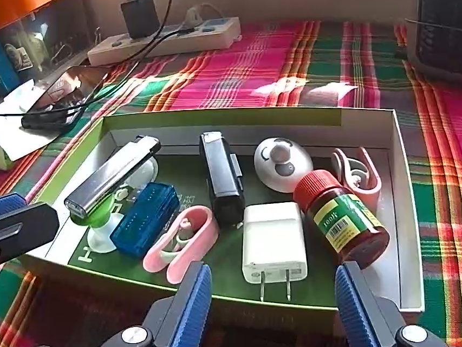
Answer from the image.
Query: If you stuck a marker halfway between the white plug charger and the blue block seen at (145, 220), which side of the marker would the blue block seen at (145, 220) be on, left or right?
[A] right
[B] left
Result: B
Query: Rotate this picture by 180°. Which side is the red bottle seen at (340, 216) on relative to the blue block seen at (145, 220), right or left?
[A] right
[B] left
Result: B
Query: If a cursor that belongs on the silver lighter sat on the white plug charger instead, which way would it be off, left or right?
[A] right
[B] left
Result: A
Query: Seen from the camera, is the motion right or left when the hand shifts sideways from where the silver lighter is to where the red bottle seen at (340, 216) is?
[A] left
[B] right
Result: B
